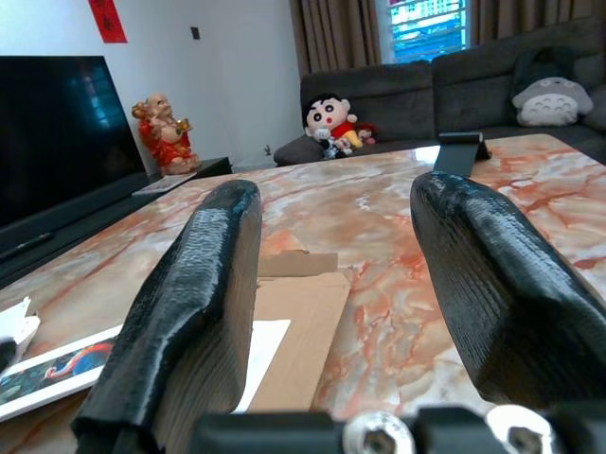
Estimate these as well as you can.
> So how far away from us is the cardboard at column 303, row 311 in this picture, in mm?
I'd estimate 338 mm.
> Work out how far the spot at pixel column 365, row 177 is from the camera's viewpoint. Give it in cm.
74.0 cm or so.
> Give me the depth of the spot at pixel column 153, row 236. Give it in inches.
It's 26.7 in away.
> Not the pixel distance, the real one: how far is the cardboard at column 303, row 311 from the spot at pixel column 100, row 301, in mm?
I'd say 292 mm.
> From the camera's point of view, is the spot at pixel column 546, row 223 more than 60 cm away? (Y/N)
N
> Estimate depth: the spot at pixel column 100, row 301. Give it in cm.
Estimated at 48.2 cm.
